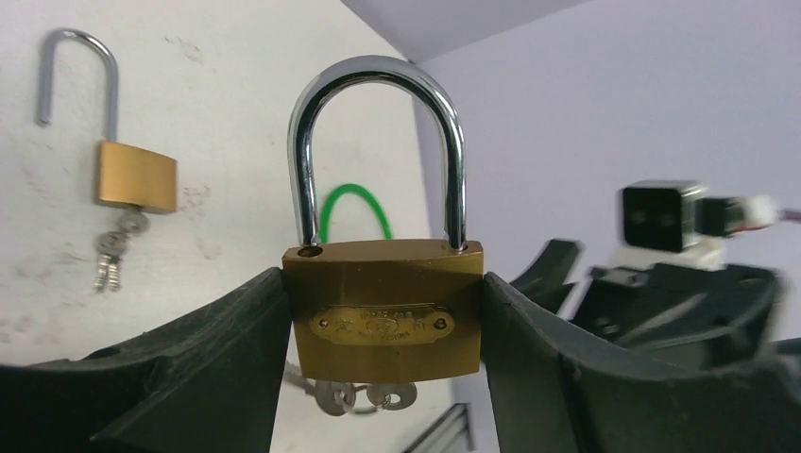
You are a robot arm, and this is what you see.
**Question:** How broad is the long-shackle brass padlock seen at (384,294), in centimeters?
**Answer:** 5.4

**Question:** Along its longest axis, how long is the long-shackle brass padlock seen at (384,294), in centimeters?
**Answer:** 10.5

